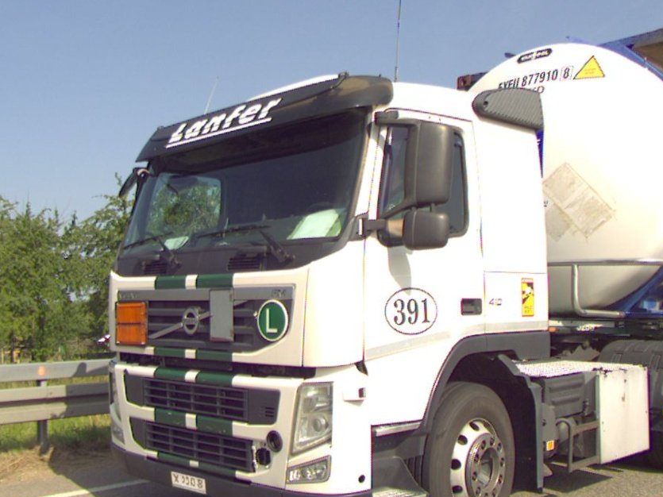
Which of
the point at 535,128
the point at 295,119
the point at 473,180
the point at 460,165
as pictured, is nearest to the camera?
the point at 473,180

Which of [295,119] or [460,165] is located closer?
[295,119]

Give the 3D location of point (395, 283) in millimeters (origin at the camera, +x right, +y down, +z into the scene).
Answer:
(343, 196, 4535)

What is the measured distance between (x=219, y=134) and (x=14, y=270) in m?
32.6

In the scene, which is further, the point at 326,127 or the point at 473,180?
the point at 326,127

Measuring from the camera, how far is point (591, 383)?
638cm

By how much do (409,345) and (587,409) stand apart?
2757 millimetres

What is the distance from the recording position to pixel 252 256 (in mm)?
5124

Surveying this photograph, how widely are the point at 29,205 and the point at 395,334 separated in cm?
3513

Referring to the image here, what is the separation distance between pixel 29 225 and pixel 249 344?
34252mm

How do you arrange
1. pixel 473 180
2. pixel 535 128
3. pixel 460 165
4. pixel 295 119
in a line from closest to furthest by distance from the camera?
pixel 473 180
pixel 295 119
pixel 460 165
pixel 535 128

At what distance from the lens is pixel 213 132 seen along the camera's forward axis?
19.2 feet

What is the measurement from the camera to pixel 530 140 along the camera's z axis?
8194 mm

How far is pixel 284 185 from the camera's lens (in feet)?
21.5

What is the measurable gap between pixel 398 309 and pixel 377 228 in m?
0.47

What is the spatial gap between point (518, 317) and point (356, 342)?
4.47ft

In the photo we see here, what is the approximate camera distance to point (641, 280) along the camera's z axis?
791cm

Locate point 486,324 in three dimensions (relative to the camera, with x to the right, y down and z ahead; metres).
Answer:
(0.93, 0.45, 5.02)

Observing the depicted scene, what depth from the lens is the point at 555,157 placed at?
8.04 metres

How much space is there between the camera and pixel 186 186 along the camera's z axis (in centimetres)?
613

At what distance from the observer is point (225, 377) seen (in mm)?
5259

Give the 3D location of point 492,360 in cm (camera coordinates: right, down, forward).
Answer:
(109, 76, 568)
